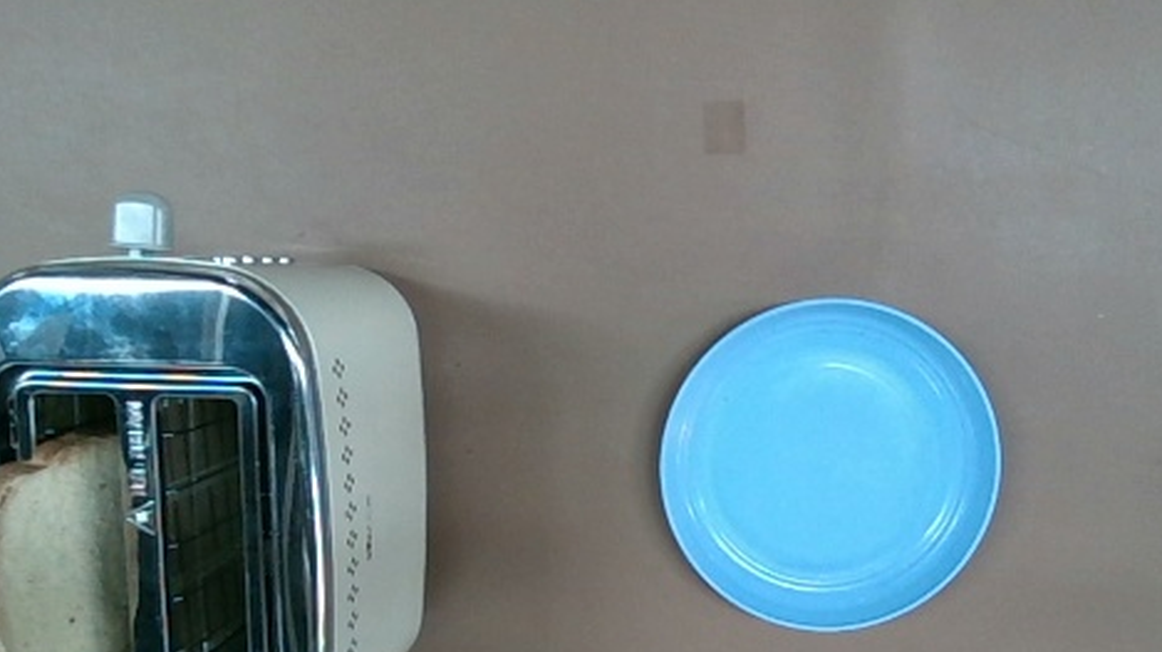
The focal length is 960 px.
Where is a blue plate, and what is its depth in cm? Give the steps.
Pixel: (833, 440)
Endpoints: (662, 466), (999, 466)
Apparent size = 999 - 662 = 337 px
Physical size: about 19.8 cm
Distance from the camera = focal length * physical size / apparent size = 960 * 19.8 / 337 = 56.4 cm
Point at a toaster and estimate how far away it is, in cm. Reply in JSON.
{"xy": [253, 380], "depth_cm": 39.5}
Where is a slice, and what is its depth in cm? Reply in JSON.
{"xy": [40, 551], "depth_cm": 38.4}
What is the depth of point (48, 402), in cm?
41.2
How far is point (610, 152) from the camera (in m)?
0.554
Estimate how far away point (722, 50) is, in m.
0.545
